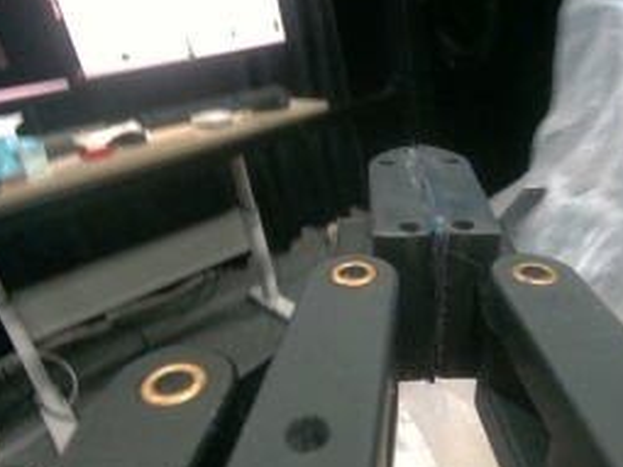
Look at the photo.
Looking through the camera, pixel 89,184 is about 105.2 centimeters away.
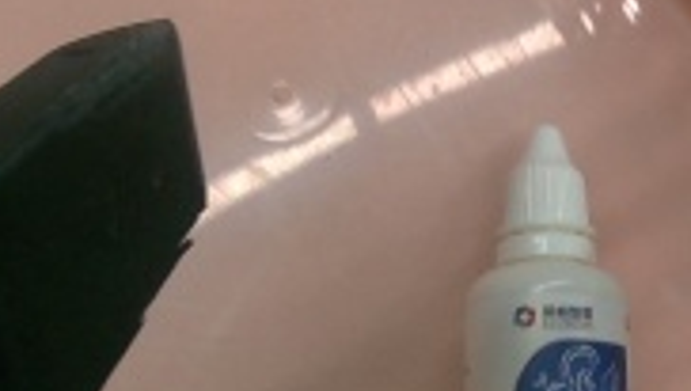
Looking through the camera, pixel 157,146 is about 8.8 centimeters away.
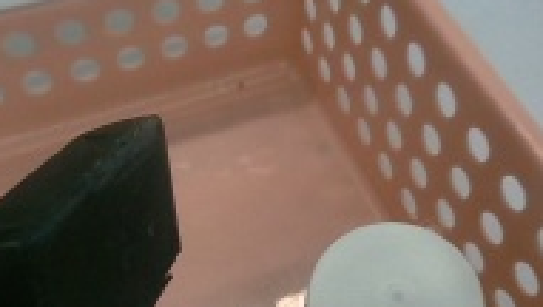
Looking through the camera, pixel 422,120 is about 16.4 centimeters away.
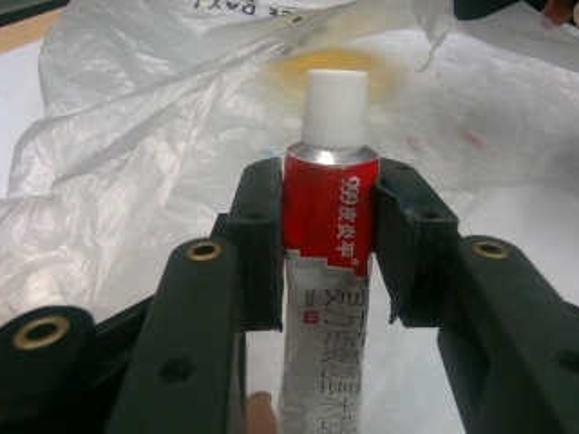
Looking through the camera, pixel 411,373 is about 17.6 centimeters away.
